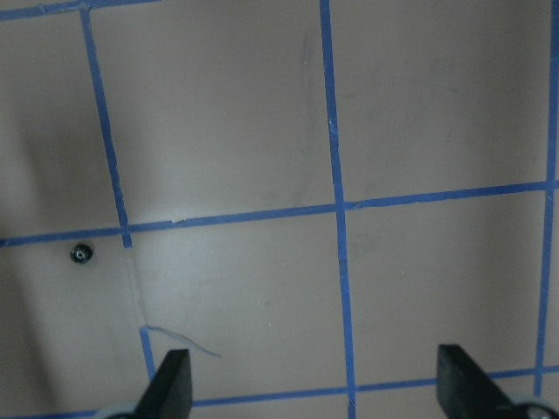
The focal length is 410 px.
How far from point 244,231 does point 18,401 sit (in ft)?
1.216

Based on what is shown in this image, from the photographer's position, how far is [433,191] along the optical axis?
1.498 feet

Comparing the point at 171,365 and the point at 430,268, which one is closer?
the point at 171,365

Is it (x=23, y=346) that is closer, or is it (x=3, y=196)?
(x=3, y=196)

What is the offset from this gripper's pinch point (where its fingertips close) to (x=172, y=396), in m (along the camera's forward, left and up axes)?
(-0.039, 0.044, 0.002)

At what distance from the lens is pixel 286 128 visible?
0.439 metres

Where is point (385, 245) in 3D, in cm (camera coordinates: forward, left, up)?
(47.0, -12.1, -4.2)

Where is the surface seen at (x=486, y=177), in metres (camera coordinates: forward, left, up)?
(0.454, -0.230, 0.036)

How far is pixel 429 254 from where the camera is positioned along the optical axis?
47.4 cm

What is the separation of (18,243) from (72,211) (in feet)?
0.253

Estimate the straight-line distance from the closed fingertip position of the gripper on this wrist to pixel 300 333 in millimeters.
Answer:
348

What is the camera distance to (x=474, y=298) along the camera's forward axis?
19.18 inches

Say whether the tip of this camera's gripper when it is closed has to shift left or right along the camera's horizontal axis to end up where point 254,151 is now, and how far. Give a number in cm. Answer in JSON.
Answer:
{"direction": "left", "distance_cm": 4.1}

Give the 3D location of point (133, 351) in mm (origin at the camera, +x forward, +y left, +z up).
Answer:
(498, 182, -174)

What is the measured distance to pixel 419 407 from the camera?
521mm

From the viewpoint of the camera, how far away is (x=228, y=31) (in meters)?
0.416

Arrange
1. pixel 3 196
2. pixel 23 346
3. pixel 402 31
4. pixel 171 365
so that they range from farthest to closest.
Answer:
1. pixel 23 346
2. pixel 3 196
3. pixel 402 31
4. pixel 171 365

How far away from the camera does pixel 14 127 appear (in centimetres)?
43.6

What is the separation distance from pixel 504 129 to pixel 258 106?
0.268 meters

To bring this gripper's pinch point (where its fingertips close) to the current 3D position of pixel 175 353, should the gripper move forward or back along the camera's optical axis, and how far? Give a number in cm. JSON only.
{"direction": "back", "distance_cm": 2.0}

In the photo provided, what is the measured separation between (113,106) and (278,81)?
177mm

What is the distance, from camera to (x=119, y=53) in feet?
1.376

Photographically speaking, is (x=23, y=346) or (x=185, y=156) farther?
(x=23, y=346)

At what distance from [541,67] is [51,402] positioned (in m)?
0.699

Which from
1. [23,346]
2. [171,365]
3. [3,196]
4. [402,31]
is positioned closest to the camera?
[171,365]

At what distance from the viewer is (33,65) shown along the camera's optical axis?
1.382 ft

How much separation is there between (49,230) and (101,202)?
7.0cm
